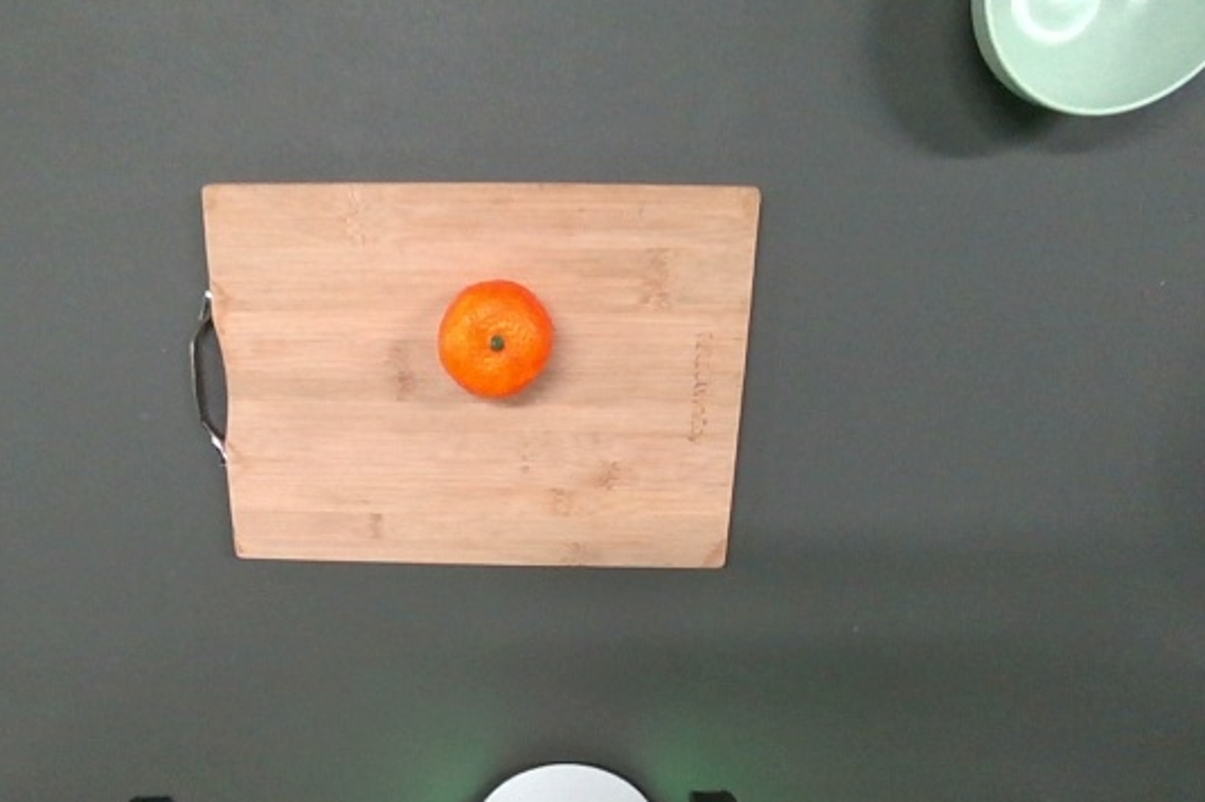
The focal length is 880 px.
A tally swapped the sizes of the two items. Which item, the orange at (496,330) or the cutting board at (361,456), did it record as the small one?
the cutting board
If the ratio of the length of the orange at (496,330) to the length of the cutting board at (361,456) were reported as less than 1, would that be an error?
no
